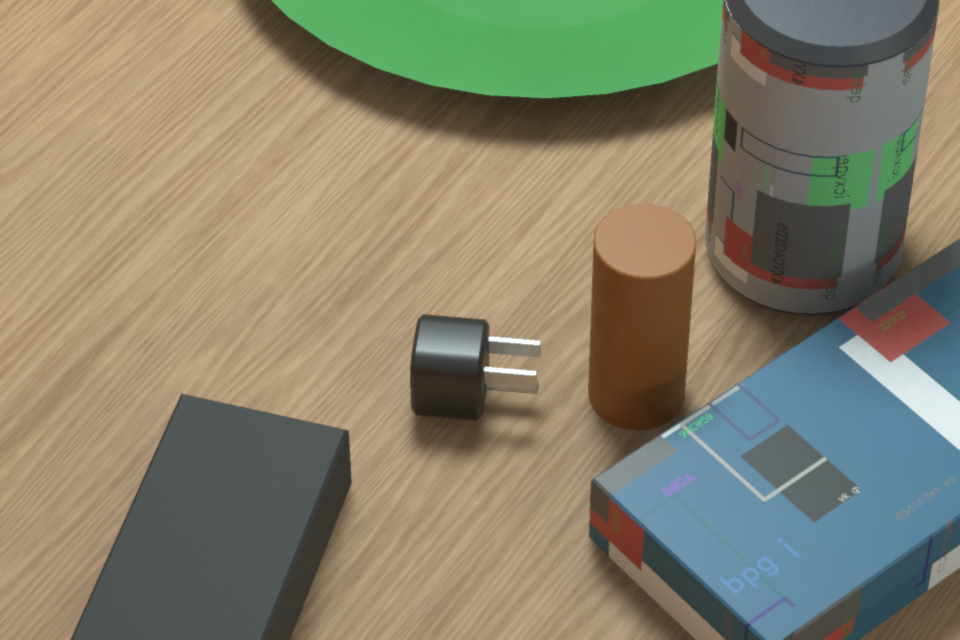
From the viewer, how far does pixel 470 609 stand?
3.056 ft

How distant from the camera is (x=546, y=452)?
0.972 m

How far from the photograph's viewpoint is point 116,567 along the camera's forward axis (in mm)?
907

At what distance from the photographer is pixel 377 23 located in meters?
1.083

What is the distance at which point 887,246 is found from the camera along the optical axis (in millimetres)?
994

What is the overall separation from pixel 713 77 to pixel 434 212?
11.8cm

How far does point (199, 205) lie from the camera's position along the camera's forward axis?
1.043 m

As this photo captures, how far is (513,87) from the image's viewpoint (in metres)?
1.054

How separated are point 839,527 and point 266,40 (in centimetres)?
30.6

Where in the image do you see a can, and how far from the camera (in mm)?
(815, 147), 945 mm

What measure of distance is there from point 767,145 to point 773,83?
2.7 cm

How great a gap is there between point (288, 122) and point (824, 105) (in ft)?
0.723

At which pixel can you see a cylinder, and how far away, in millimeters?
(640,315), 935 millimeters

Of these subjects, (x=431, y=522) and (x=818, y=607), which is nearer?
(x=818, y=607)

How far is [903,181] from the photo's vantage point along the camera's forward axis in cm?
97.6

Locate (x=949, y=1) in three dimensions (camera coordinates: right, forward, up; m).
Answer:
(0.170, 1.108, 0.115)

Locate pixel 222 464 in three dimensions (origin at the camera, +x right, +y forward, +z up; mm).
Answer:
(-79, 932, -44)

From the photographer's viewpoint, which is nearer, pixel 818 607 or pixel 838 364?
pixel 818 607

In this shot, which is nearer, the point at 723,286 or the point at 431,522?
the point at 431,522
